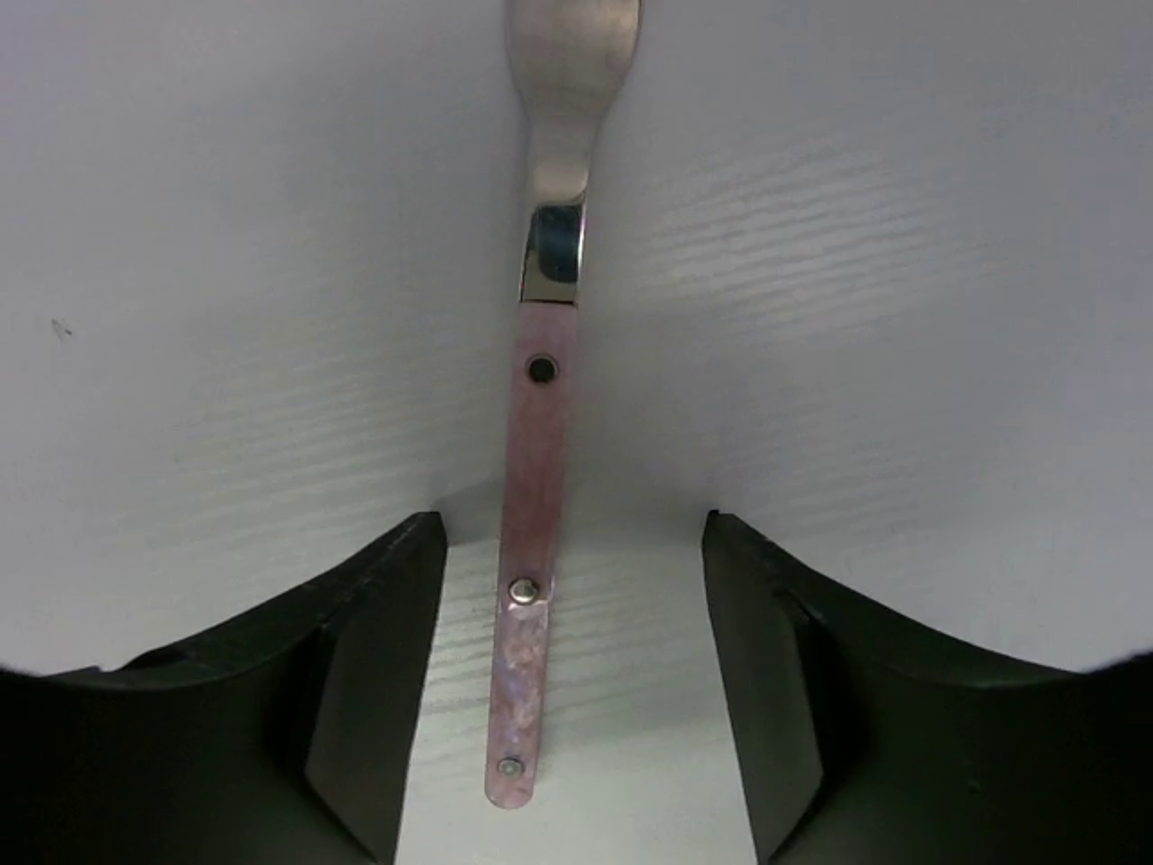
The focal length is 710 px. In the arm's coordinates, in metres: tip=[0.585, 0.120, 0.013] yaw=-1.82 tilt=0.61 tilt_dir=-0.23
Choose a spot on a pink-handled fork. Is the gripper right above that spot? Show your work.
Pink-handled fork: pixel (537, 469)
Where the gripper would land: (570, 528)
Error right in the image: about -0.006 m
Error up in the image: about 0.014 m
Image right, in the arm's axes = (cos(yaw), sin(yaw)) = (cos(-1.82), sin(-1.82)) = (-0.247, -0.969)
Image up, in the arm's axes = (-sin(yaw), cos(yaw)) = (0.969, -0.247)
Move = error right * image right + error up * image up = -0.006 * (-0.247, -0.969) + 0.014 * (0.969, -0.247) = (0.015, 0.002) m
Goal = tip + move = (0.585, 0.120) + (0.015, 0.002) = (0.600, 0.122) m
Distance to move = sqrt(0.015^2 + 0.002^2) = 0.015 m
Lined up (within 0.02 m)? 0.015 < 0.02, so yes
